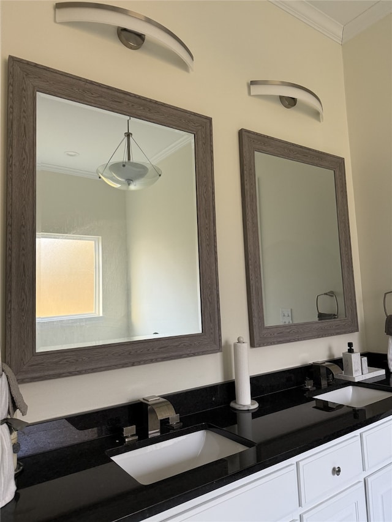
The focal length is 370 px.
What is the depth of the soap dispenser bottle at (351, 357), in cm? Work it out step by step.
Edge pixels: (350, 342), (352, 377)
Physical span ≈ 17.1 cm
Span in the image = sqrt((352 - 350)^2 + (377 - 342)^2) = 35 px
Depth = focal length * physical span / span in the image = 370 * 17.1 / 35 = 180.8 cm
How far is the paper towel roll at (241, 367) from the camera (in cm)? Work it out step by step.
Edge pixels: (240, 337), (243, 406)
Physical span ≈ 27.2 cm
Span in the image = sqrt((243 - 240)^2 + (406 - 337)^2) = 69 px
Depth = focal length * physical span / span in the image = 370 * 27.2 / 69 = 145.9 cm
